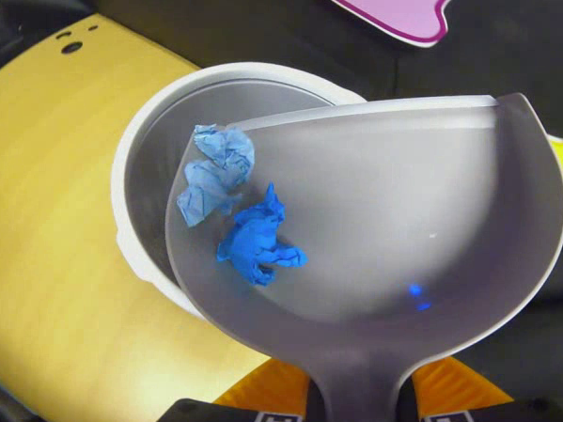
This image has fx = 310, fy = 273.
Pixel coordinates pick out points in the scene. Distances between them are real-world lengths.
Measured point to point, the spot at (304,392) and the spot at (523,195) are 130 millimeters apart.
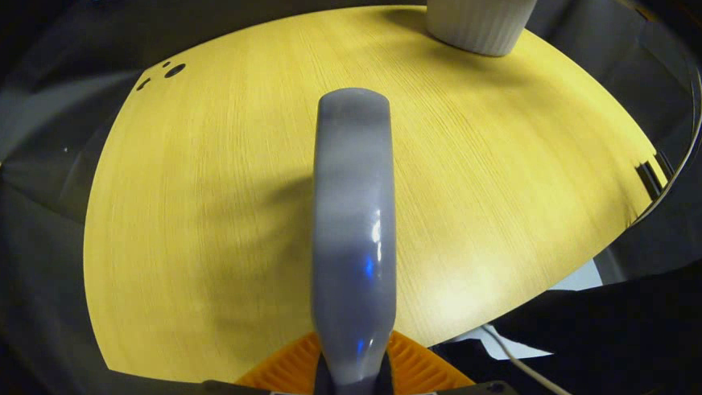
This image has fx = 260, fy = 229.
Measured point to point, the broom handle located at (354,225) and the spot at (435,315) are 158 millimeters apart.
